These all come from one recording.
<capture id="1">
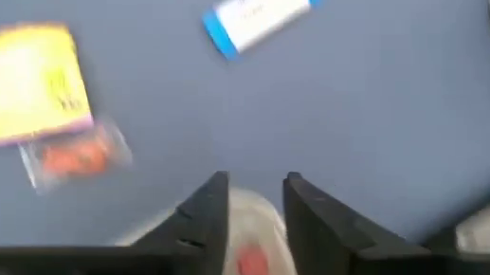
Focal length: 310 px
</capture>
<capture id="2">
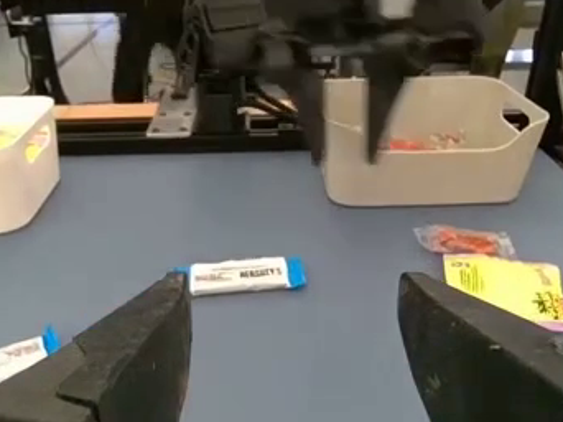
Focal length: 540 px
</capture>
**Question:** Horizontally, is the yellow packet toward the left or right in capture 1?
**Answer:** Left.

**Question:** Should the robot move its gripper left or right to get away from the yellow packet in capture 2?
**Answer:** Left.

